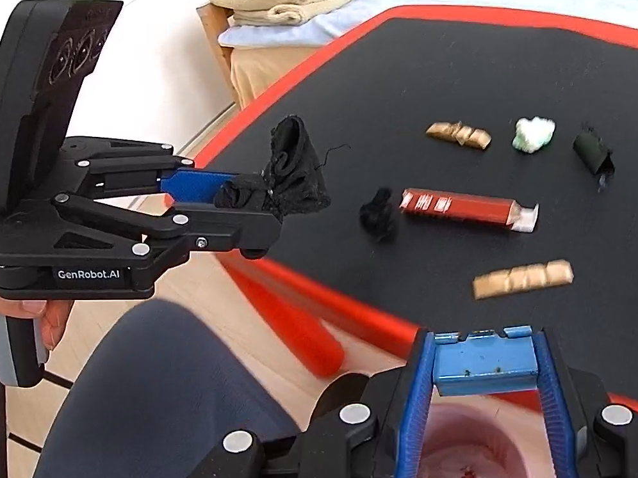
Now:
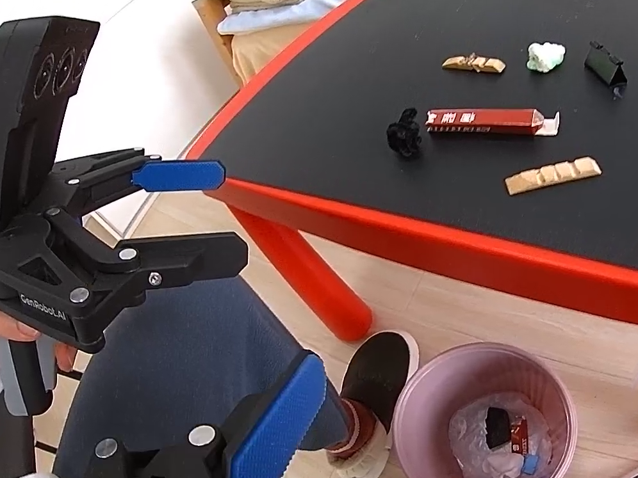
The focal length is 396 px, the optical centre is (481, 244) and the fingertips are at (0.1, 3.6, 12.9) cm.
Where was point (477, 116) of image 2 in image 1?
[453, 203]
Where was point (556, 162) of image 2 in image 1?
[528, 264]
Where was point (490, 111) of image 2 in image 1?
[467, 198]
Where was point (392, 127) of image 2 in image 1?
[364, 209]
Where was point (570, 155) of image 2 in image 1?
[544, 257]
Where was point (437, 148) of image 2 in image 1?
[409, 232]
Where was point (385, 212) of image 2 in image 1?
[353, 299]
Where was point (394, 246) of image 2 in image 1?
[361, 331]
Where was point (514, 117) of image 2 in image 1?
[491, 208]
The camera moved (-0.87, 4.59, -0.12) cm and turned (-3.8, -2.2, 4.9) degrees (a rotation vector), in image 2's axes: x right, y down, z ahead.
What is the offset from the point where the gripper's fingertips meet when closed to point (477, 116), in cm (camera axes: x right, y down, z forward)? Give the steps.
Same point in image 1: (453, 203)
Lens distortion: too large to triangulate
Depth by eye ~ 26.4 cm
Right of the camera ~ -0.3 cm
Down from the camera ~ -8.9 cm
From the fingertips = (right, down, depth) - fingertips = (-0.3, -8.9, 26.4) - (0.1, 3.6, 12.9) = (-0.4, -12.5, 13.5) cm
Between the fingers? no
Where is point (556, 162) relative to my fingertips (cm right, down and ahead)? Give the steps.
Same point in image 1: (528, 264)
Lens distortion: small
Without the rotation = (528, 264) rotated by (3.8, 2.2, -4.9) degrees = (544, 233)
Shift in y = 233 - 162 = 71 px
Pixels from centre = 233 - 244 = -11 px
Depth = (focal length * move down - pixels from centre * move ahead) / shift = (396 * 4.59 - (-11) * (-0.12)) / 71 = (1817.64 - 1.32) / 71 = 1816.32 / 71 = 25.6 cm
Right of the camera ~ 5.0 cm
Down from the camera ~ -5.4 cm
From the fingertips = (right, down, depth) - fingertips = (5.0, -5.4, 25.6) - (0.1, 3.6, 12.9) = (4.9, -9.0, 12.7) cm
Between the fingers? no
